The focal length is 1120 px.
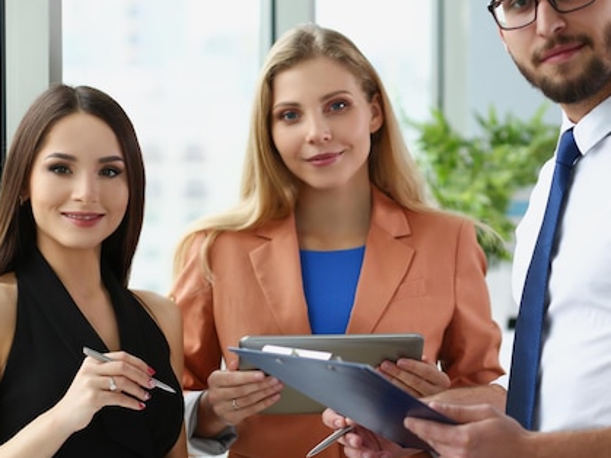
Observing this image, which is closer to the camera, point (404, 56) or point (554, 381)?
point (554, 381)

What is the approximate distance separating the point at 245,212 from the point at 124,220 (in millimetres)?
372

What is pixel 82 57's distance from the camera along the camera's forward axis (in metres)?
3.12

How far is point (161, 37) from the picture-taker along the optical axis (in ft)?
11.6

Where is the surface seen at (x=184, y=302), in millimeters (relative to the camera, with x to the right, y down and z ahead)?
(-268, 163, 2492)

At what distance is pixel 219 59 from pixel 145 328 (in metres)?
1.81

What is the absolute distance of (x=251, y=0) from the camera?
4072mm

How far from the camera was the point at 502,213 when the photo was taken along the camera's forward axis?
17.6 ft

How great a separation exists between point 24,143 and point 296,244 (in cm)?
64

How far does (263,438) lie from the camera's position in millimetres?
2429

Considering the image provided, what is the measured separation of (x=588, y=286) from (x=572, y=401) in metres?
0.19

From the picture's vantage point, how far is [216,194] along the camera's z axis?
3.90 meters

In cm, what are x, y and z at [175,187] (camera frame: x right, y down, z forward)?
(-42, -13, 363)

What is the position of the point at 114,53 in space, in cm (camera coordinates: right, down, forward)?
(-56, -51, 327)

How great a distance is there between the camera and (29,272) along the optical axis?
7.00ft

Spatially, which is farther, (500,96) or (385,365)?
(500,96)

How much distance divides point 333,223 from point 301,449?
20.3 inches

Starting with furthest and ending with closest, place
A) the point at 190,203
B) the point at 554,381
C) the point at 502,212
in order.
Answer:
1. the point at 502,212
2. the point at 190,203
3. the point at 554,381

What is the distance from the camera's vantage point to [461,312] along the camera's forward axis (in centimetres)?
248

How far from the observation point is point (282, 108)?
98.9 inches

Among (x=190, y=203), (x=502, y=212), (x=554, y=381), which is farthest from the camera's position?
(x=502, y=212)

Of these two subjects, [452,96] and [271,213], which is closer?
[271,213]

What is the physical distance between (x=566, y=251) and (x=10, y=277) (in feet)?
3.38
